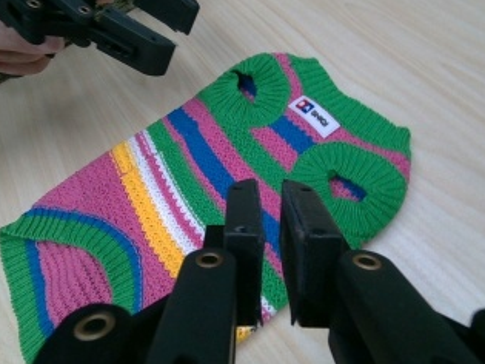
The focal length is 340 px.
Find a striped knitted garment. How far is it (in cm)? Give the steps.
Location: (270, 127)
Endpoints: (22, 346), (372, 111)
Size in pixels = sqrt((372 - 22)^2 + (346 - 111)^2) = 422 px
Physical size: about 26.4 cm
Distance = focal length * physical size / size in pixels = 340 * 26.4 / 422 = 21.3 cm
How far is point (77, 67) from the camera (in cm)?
31.8
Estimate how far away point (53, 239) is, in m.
0.225
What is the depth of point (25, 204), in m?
0.255
